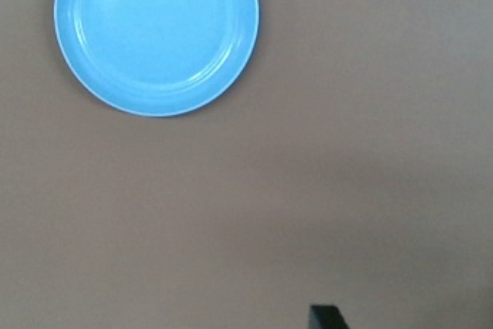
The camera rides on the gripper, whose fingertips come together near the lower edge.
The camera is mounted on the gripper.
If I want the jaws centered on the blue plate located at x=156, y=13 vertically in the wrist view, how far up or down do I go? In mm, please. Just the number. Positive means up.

111

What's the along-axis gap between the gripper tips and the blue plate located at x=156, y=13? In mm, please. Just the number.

416

